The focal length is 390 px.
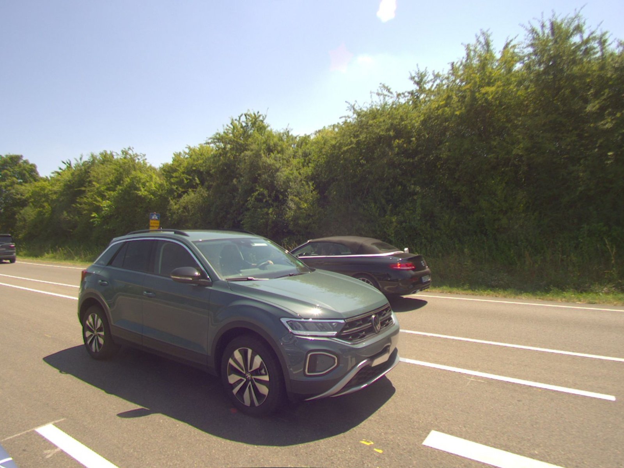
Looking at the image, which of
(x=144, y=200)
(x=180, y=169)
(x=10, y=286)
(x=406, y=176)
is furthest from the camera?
(x=144, y=200)

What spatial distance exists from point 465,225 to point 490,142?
107 inches

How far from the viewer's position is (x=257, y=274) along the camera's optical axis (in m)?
4.95

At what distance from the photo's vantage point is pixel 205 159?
24141mm

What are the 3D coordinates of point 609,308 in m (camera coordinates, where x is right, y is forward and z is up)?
(5.51, 7.72, -1.35)

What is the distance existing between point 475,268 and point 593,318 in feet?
6.25

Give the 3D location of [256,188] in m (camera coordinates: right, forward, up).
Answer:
(-2.48, 17.21, 1.96)

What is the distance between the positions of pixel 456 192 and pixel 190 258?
1170 cm

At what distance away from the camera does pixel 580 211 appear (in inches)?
487

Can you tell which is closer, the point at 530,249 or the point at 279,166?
the point at 530,249

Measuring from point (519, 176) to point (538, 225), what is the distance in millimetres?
2151

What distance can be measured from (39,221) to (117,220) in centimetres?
1813

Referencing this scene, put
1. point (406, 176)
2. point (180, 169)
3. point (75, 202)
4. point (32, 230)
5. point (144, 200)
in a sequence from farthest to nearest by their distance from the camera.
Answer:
point (32, 230) → point (75, 202) → point (144, 200) → point (180, 169) → point (406, 176)

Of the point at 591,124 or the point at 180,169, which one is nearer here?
the point at 591,124

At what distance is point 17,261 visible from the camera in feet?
77.6

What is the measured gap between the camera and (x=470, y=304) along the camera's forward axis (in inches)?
320

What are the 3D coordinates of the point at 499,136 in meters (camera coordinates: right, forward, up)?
(5.65, 12.32, 2.88)

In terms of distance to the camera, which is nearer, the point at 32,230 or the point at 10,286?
the point at 10,286

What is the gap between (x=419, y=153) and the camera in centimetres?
1571

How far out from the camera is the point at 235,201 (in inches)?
748

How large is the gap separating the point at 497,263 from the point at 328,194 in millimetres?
7302

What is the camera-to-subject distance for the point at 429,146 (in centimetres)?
1540

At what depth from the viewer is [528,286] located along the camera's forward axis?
1066cm
